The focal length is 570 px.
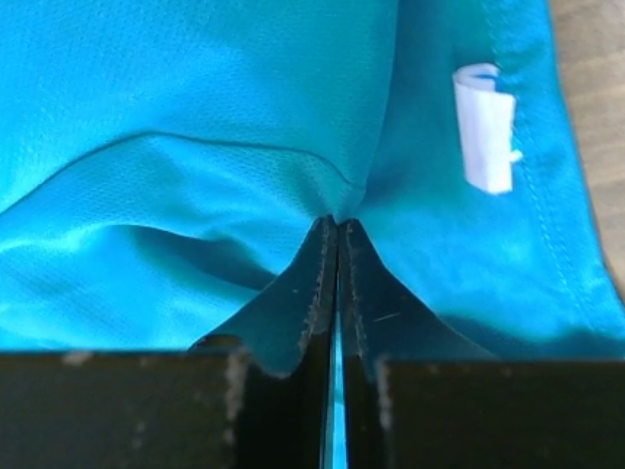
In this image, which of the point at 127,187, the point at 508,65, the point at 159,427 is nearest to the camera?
the point at 159,427

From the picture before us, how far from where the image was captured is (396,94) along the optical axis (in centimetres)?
16.1

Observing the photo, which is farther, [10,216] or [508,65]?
[10,216]

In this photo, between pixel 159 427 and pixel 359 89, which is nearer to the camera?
pixel 159 427

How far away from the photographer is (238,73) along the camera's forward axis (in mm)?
159

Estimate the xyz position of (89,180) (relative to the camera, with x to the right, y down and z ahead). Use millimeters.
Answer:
(-77, -20, 194)

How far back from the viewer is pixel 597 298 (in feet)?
0.585

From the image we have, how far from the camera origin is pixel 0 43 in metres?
0.169

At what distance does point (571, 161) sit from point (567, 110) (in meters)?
0.017

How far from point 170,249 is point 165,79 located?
0.223ft

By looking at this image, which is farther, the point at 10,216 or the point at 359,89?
the point at 10,216

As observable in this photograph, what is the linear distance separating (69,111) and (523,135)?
0.139 metres

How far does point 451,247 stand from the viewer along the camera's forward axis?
0.599ft

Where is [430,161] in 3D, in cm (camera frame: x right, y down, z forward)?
(3.6, -2.4, 17.0)

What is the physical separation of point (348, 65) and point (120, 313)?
0.137 m

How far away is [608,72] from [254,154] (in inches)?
3.96

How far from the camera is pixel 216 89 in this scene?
0.164 m

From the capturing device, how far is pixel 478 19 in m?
0.140

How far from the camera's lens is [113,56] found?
162 millimetres

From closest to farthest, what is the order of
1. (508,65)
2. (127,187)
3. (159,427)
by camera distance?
(159,427) → (508,65) → (127,187)

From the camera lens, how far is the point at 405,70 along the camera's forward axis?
15.6cm

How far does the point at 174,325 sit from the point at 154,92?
9.3cm

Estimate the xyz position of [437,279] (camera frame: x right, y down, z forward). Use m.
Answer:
(0.042, 0.014, 0.190)
